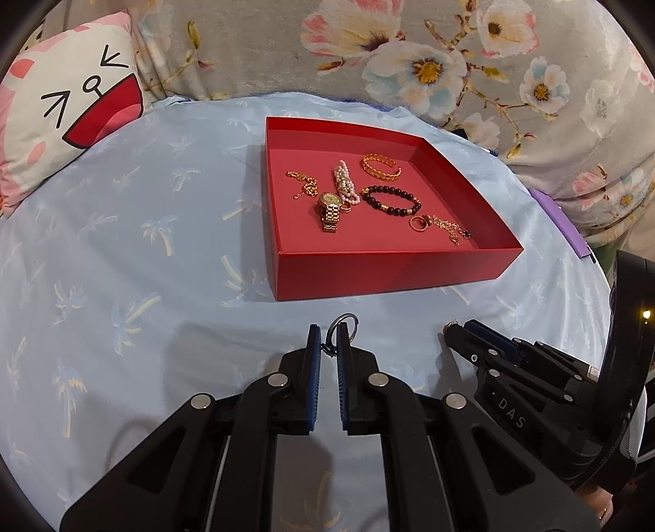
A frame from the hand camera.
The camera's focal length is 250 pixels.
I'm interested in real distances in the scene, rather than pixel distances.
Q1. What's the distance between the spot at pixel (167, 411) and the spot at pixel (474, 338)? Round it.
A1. ~0.20 meters

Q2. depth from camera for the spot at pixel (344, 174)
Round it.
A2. ~0.27 meters

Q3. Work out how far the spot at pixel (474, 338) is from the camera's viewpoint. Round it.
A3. ~0.15 meters

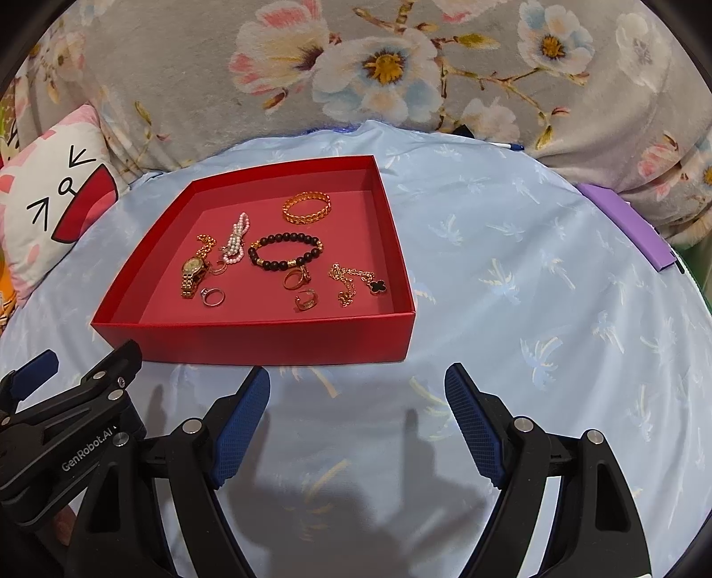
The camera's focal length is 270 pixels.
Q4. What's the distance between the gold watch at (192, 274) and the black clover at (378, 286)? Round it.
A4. ~0.17 meters

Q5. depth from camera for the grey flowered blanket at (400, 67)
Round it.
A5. ~0.33 meters

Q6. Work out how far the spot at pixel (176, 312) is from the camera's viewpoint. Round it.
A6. ~0.21 meters

